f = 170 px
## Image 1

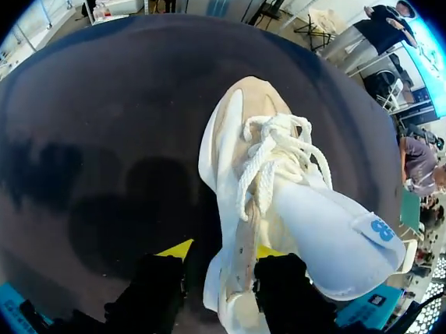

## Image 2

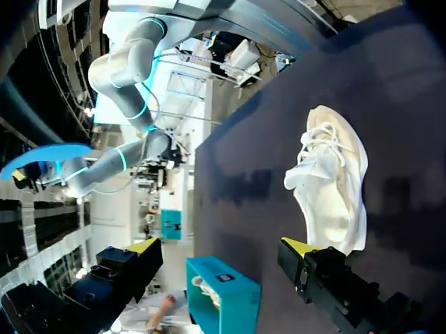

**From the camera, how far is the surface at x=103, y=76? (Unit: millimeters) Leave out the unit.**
315

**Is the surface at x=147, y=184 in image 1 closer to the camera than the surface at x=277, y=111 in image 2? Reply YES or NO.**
YES.

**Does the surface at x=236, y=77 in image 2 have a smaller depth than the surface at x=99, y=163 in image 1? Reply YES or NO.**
NO.

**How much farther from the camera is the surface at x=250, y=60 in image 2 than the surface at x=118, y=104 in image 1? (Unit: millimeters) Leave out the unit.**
1682

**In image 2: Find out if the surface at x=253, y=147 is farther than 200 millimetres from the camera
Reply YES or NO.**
YES.

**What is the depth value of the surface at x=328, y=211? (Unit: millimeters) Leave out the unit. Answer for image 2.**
229

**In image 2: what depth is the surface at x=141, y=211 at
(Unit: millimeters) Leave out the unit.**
5789

